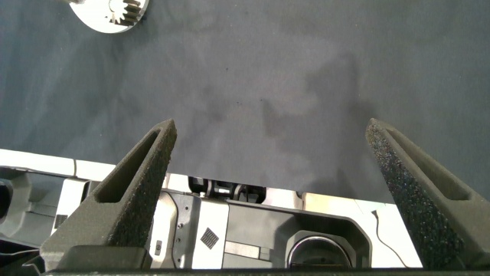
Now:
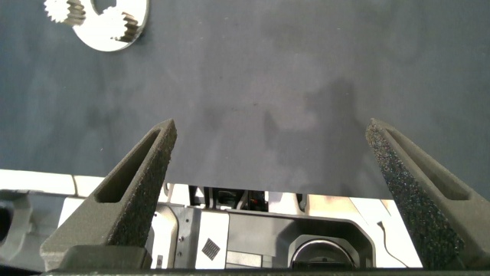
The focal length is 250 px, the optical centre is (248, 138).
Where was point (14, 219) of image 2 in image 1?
[14, 197]
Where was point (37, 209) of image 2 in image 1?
[36, 188]
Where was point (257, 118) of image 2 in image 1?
[263, 114]
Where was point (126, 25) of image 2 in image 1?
[127, 8]
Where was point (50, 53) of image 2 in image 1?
[46, 31]
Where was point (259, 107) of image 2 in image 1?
[265, 103]
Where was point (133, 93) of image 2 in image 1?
[134, 80]
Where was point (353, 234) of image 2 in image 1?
[351, 232]
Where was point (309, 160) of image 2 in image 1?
[314, 160]
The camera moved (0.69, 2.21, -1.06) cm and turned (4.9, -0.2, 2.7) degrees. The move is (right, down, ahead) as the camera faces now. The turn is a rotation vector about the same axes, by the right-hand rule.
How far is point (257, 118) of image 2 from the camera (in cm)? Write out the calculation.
Match in image 1: (263, 114)
Lens distortion: small
Corrected for the turn = (263, 114) rotated by (-4.9, 0.2, -2.7) degrees = (263, 135)
Parallax in y = 135 - 118 = 17 px
Pixels from centre = 135 - 138 = -3 px
Depth = (focal length * move down - pixels from centre * move ahead) / parallax = (250 * 2.21 - (-3) * (-1.06)) / 17 = (552.5 - 3.18) / 17 = 549.32 / 17 = 32.3 cm
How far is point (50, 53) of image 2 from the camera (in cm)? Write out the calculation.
Match in image 1: (46, 31)
Lens distortion: small
Corrected for the turn = (46, 31) rotated by (-4.9, 0.2, -2.7) degrees = (49, 65)
Parallax in y = 65 - 53 = 12 px
Pixels from centre = 65 - 138 = -73 px
Depth = (focal length * move down - pixels from centre * move ahead) / parallax = (250 * 2.21 - (-73) * (-1.06)) / 12 = (552.5 - 77.38) / 12 = 475.12 / 12 = 39.6 cm
